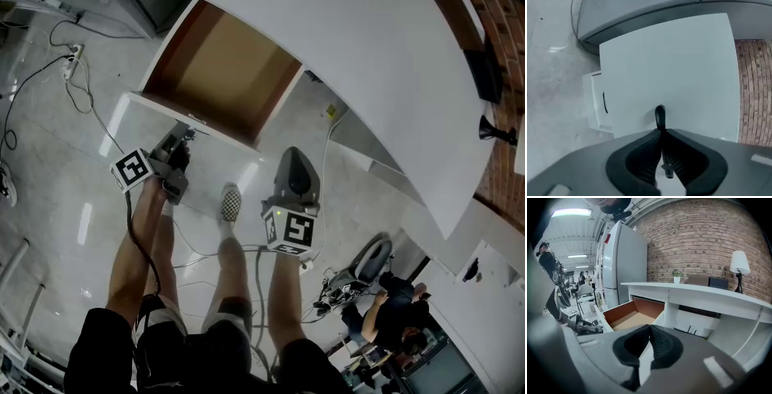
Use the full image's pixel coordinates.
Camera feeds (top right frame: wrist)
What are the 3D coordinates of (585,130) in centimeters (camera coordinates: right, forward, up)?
(-37.6, 53.1, -19.5)

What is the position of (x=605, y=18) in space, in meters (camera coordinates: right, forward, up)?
(-0.211, 0.340, 0.343)

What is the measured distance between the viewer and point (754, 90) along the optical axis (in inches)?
23.49

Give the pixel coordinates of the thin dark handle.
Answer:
(659, 116)

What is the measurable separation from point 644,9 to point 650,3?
3.3cm

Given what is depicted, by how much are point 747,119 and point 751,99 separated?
192mm

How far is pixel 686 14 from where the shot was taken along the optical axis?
0.318 m

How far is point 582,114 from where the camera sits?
524 mm

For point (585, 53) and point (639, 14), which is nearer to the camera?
point (639, 14)

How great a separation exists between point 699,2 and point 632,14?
27.5 cm

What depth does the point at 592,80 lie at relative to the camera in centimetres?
48.4

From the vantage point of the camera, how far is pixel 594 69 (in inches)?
22.87

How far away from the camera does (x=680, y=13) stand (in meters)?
0.317

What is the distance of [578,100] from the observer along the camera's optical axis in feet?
1.650

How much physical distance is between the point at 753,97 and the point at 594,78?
4.119 ft

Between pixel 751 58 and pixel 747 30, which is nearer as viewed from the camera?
pixel 747 30

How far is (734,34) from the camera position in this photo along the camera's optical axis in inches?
18.33

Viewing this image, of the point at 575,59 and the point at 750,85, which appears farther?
the point at 750,85
